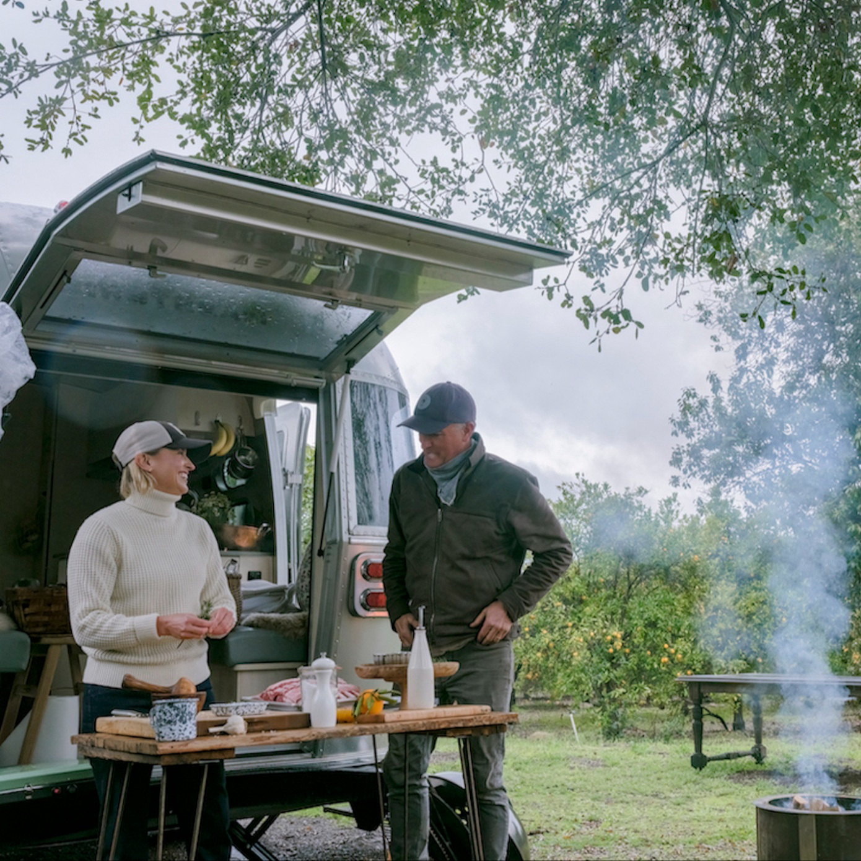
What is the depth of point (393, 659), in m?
3.160
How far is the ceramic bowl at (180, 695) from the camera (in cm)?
252.3
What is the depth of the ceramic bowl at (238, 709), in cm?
277.0
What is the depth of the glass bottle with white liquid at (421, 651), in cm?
302.3
